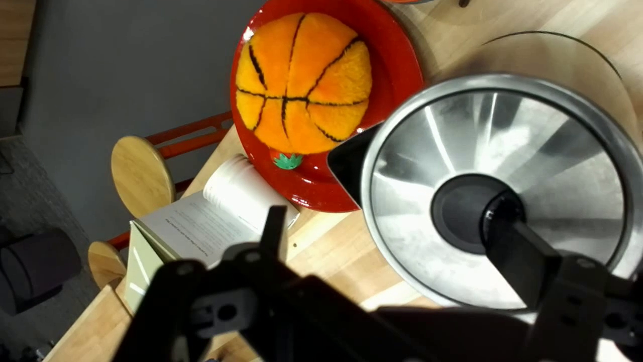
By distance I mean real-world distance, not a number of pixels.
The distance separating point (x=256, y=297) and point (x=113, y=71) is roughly 107.6 inches.
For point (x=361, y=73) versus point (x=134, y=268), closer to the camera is point (x=361, y=73).
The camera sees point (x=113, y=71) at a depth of 93.7 inches.
